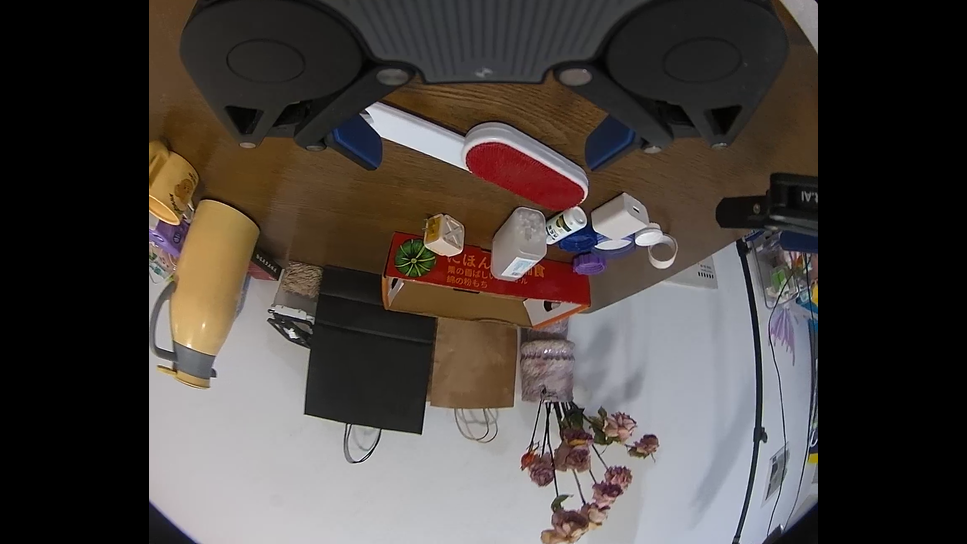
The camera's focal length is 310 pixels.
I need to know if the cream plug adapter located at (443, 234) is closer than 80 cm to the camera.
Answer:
Yep.
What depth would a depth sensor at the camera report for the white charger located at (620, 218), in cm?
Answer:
31.5 cm.
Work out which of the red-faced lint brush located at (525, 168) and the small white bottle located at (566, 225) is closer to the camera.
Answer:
Should be the red-faced lint brush.
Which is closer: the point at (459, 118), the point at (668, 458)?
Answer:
Going with the point at (459, 118).
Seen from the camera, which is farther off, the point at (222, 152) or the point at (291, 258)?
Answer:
Farther: the point at (291, 258)
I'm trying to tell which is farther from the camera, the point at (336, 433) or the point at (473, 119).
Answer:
The point at (336, 433), by depth.
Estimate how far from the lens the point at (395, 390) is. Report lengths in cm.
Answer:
Roughly 55.9 cm from the viewpoint.
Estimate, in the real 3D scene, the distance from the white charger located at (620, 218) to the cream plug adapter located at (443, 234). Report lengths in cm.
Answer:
Somewhere around 20.7 cm.
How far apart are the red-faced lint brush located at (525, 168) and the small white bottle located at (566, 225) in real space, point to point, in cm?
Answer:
approx 11.4 cm
